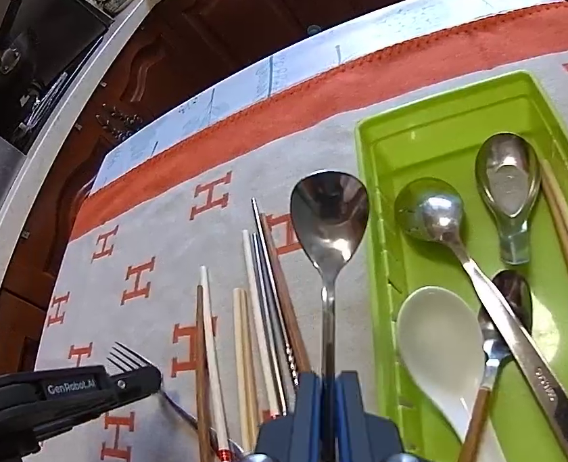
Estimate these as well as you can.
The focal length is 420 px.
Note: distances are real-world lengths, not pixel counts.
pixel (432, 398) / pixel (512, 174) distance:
0.135 m
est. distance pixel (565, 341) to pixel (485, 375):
0.046 m
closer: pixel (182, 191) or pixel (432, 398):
pixel (432, 398)
